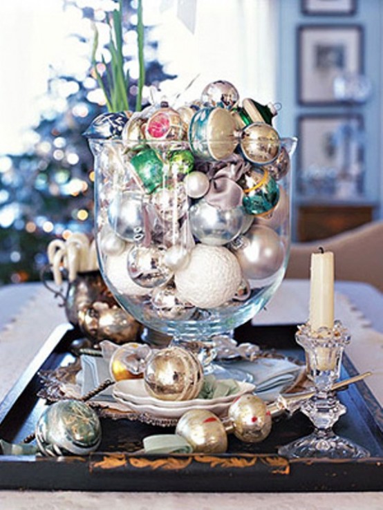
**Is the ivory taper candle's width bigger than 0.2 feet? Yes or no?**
no

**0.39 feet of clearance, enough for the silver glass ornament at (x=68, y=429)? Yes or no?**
yes

